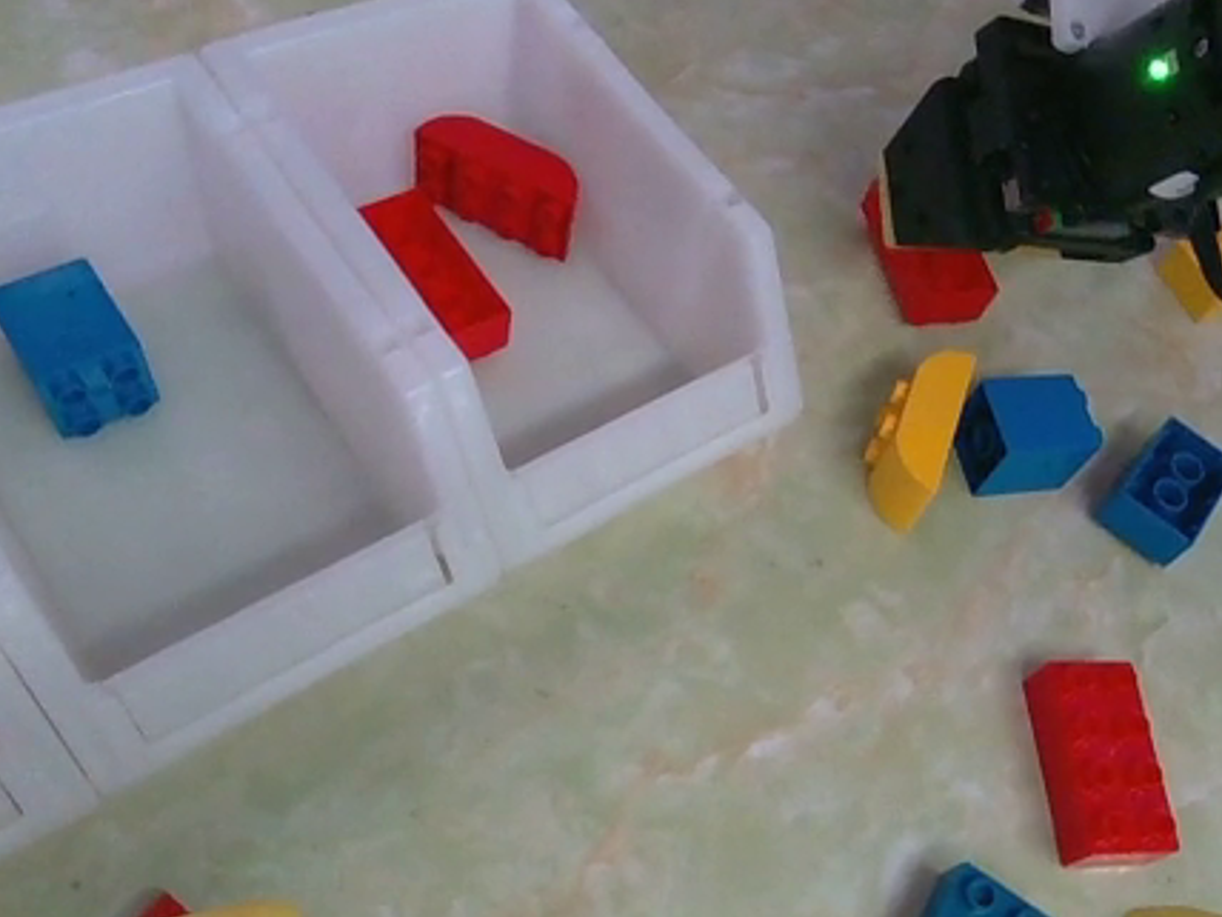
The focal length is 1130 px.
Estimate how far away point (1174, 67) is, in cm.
32.2
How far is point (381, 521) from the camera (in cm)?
36.3
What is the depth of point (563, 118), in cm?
40.2
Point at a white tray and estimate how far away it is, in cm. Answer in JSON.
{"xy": [755, 341], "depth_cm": 37.2}
